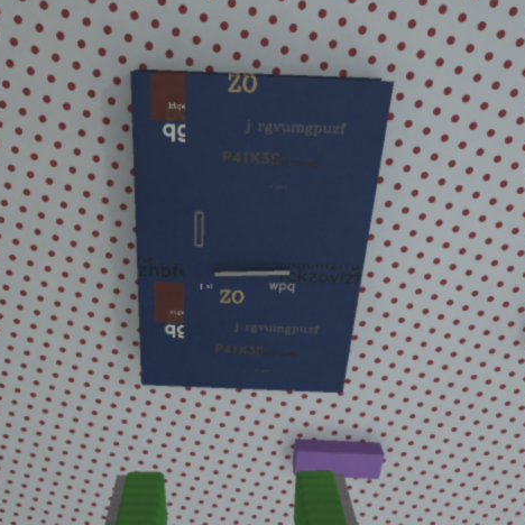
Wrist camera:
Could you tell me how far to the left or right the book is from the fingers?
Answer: right by 1.5 cm
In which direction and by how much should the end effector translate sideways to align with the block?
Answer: right by 8.5 cm
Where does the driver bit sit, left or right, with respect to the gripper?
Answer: right
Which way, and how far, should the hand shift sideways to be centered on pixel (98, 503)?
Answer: left by 10.5 cm
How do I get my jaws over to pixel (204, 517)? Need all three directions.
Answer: left by 1.6 cm, then down by 25.3 cm, then forward by 20.2 cm
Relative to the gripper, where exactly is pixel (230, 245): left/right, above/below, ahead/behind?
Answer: right by 0.2 cm, then up by 0.3 cm, then forward by 17.5 cm
